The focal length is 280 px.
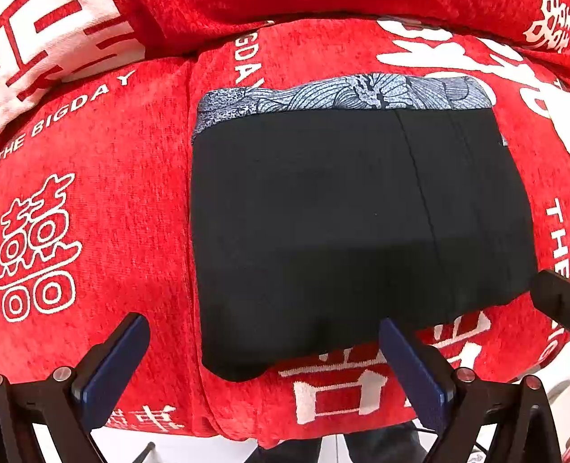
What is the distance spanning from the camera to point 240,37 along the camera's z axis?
31.4cm

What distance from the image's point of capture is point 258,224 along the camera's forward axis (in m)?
0.17

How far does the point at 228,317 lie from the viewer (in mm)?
169

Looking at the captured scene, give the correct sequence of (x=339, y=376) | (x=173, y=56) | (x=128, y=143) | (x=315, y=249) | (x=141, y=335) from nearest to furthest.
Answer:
(x=141, y=335)
(x=315, y=249)
(x=339, y=376)
(x=128, y=143)
(x=173, y=56)

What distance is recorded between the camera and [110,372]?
0.07 meters

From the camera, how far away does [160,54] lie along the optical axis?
321 mm

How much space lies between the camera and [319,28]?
0.30 m

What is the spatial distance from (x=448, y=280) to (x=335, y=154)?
11.1 cm

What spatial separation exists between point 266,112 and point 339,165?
0.201 ft

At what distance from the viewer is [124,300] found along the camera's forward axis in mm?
237

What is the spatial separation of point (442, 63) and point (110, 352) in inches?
17.26

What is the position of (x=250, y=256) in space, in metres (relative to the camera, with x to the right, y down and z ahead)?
(-0.021, 0.015, 0.169)

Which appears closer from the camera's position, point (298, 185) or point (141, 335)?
point (141, 335)

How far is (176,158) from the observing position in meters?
0.28

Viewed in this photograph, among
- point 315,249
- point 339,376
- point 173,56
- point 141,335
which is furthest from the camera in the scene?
point 173,56

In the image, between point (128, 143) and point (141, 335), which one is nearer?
point (141, 335)

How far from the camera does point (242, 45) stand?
1.014ft

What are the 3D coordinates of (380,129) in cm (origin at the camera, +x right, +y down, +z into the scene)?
(6.8, -7.1, 17.8)

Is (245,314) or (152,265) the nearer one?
(245,314)

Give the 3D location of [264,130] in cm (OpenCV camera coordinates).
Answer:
(-1.3, -6.8, 17.6)

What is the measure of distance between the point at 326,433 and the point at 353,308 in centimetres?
18.4

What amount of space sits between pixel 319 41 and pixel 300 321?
0.33 meters

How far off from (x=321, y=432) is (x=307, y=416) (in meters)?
0.04
